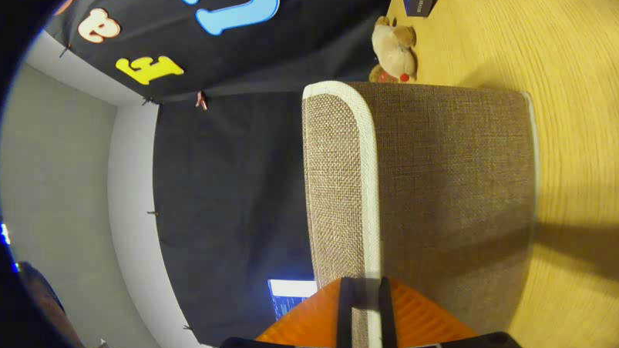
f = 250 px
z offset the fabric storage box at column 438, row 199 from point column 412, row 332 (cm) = 6
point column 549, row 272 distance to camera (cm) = 12
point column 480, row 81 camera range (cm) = 21
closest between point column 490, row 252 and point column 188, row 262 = point column 490, row 252
